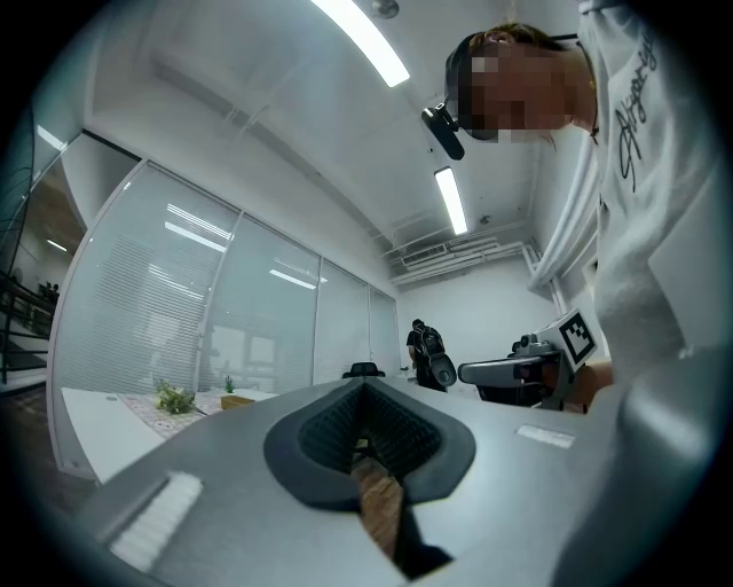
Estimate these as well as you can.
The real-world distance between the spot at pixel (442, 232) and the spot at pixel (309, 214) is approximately two hundred fifty-seven centimetres.
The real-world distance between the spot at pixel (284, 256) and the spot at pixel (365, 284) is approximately one hundred fifty-six centimetres.
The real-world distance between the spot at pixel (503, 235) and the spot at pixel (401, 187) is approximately two hundred thirty-nine centimetres.
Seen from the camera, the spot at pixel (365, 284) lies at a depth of three hundred one centimetres.
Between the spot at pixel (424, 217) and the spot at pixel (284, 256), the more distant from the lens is the spot at pixel (424, 217).
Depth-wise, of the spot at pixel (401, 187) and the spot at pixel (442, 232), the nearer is the spot at pixel (401, 187).
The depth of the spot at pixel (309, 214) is two hundred twenty-one centimetres.
